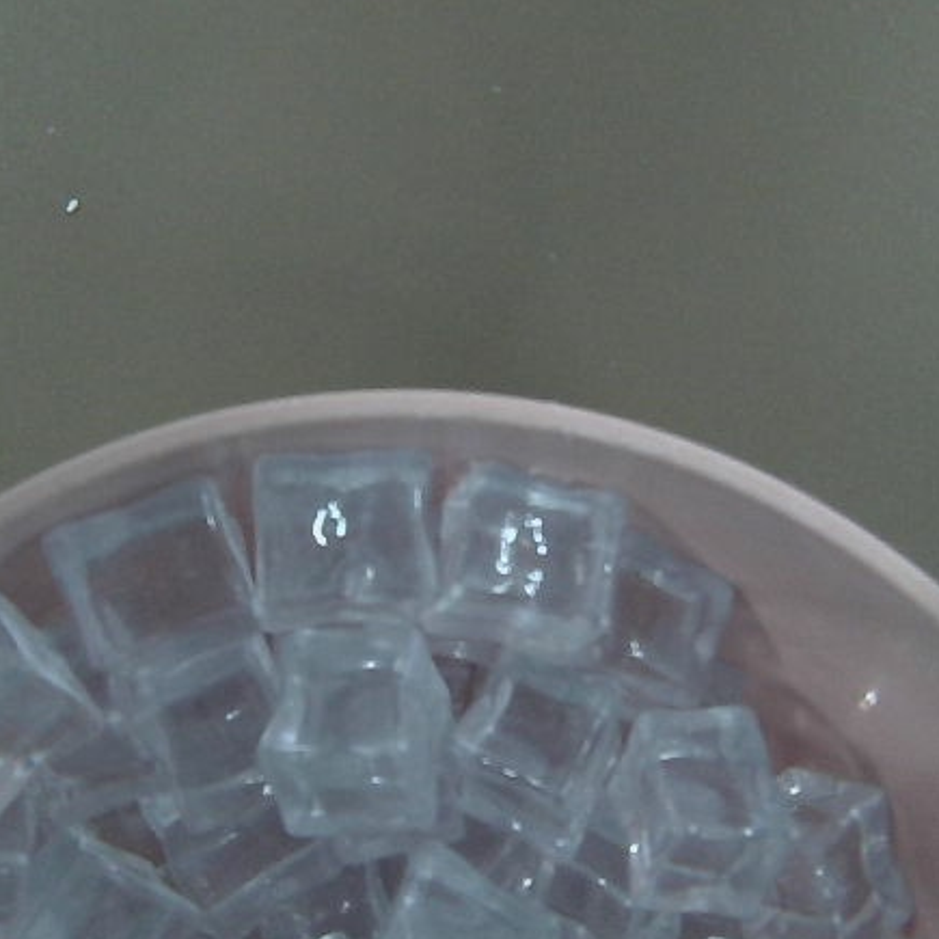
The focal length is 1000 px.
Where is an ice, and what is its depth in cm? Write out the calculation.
Pixel: (365, 713)
Endpoints: (264, 732), (447, 732)
Apparent span = 447 - 264 = 183 px
Physical span ≈ 2.6 cm
Depth = focal length * physical span / apparent span = 1000 * 2.6 / 183 = 14.2 cm
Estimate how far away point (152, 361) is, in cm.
22.8
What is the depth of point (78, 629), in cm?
14.0
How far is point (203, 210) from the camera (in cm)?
23.2
